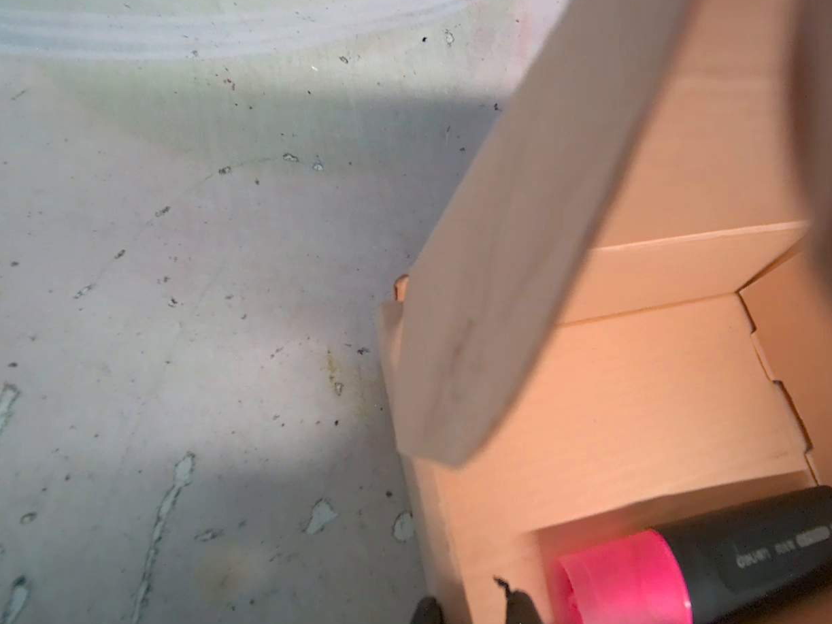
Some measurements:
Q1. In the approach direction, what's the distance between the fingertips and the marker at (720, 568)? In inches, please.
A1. 1.0

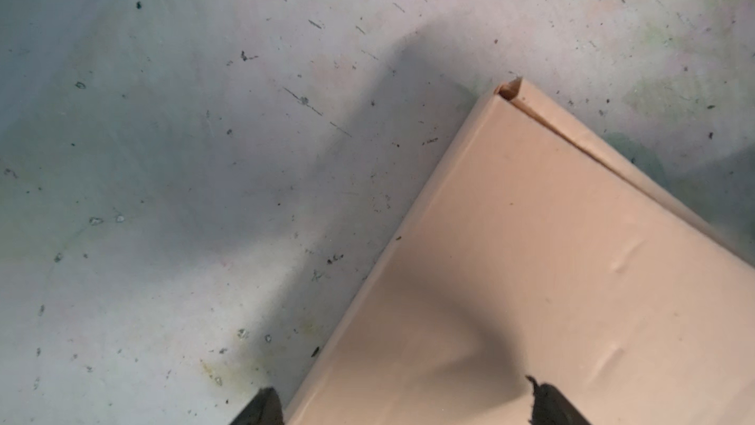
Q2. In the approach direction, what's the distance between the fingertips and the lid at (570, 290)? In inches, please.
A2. 0.6

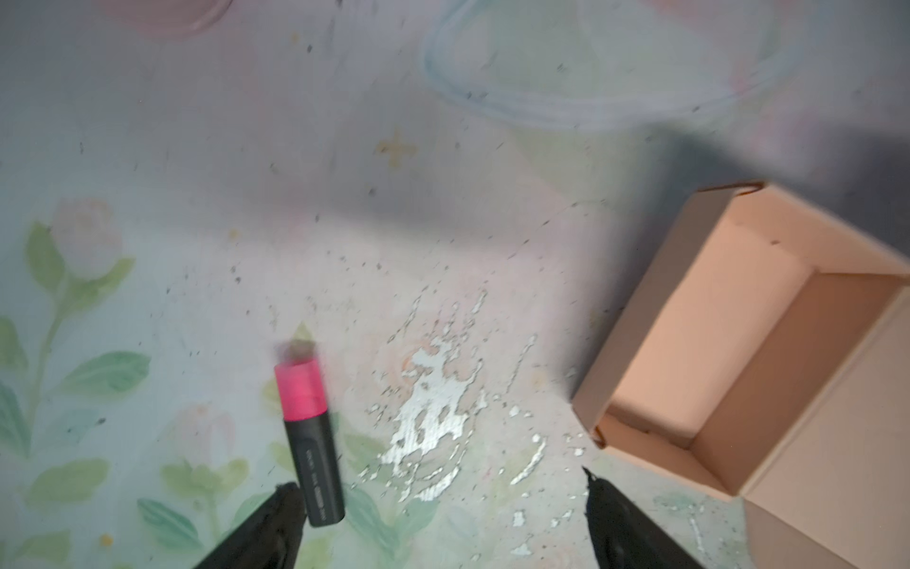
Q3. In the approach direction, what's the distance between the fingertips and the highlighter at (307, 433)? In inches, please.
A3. 3.3

